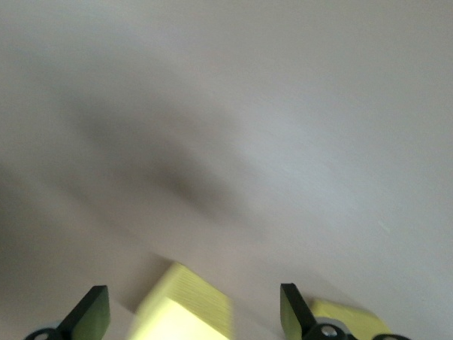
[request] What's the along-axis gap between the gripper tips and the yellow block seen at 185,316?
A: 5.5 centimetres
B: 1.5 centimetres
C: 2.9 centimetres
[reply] A
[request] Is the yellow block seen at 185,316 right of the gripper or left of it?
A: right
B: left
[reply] B
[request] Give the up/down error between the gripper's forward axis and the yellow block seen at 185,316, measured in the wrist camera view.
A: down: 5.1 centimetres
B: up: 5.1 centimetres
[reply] A
